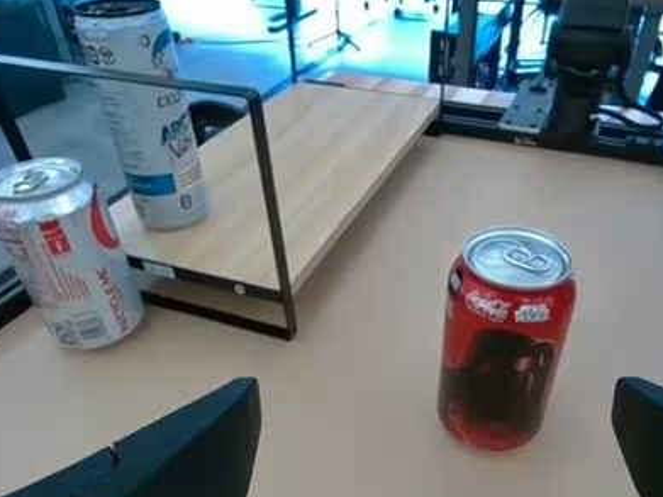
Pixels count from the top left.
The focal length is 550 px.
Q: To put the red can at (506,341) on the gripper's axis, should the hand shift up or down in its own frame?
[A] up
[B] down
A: B
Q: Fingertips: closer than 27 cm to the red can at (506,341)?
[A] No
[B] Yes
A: B
